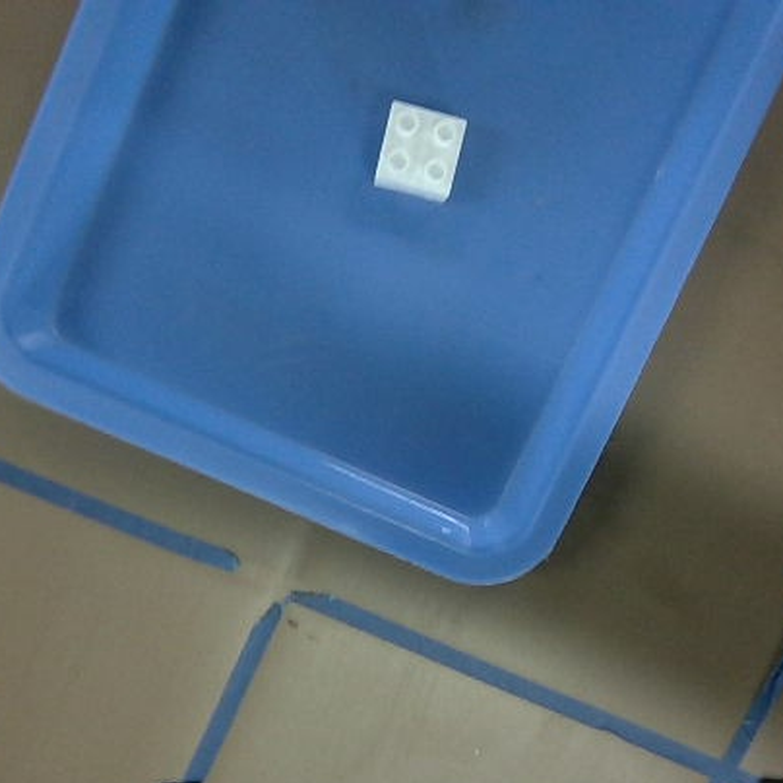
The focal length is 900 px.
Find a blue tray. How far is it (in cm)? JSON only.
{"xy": [406, 369], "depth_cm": 42.0}
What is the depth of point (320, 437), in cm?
42.0
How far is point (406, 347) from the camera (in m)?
0.419
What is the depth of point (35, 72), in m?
0.392
